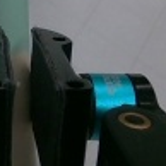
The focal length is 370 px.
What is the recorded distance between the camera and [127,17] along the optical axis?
0.542 ft

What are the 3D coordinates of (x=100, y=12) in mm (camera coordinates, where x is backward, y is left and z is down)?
(-161, -7, -30)

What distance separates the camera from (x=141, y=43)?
162mm

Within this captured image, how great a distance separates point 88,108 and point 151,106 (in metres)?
0.015

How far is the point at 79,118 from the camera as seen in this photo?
7.8 cm

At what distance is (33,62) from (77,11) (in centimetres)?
6.7

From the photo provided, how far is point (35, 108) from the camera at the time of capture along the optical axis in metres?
0.092

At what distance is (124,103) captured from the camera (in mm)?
83

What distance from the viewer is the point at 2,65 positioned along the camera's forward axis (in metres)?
0.081

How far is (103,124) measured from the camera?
0.247 ft

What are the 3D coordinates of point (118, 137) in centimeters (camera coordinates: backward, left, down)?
(-7.0, -0.6, 0.9)

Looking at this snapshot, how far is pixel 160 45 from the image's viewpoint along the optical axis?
165 mm

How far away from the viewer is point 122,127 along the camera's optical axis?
0.238ft

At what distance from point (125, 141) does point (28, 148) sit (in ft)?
0.106

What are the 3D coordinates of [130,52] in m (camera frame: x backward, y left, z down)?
(-0.158, -0.018, -0.013)

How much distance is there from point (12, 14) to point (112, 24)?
2.68 inches
